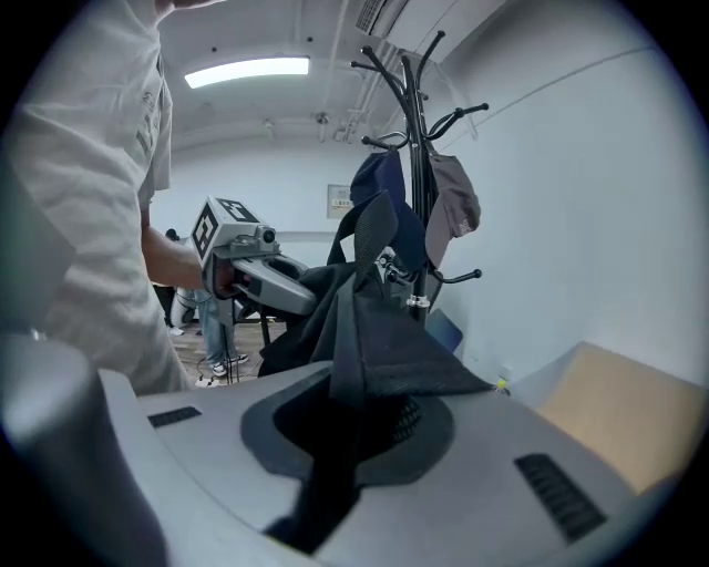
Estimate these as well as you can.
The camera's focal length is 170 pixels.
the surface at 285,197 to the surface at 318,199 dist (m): 0.53
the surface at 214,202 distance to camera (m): 0.15
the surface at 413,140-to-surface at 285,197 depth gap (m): 2.04
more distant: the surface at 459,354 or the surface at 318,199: surface at 318,199
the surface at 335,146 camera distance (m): 2.33
